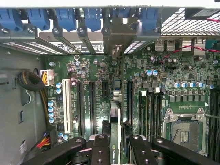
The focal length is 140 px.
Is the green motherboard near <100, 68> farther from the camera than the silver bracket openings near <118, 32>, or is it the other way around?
the green motherboard
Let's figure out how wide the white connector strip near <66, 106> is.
0.5 in
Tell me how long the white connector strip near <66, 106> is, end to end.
3.4 in
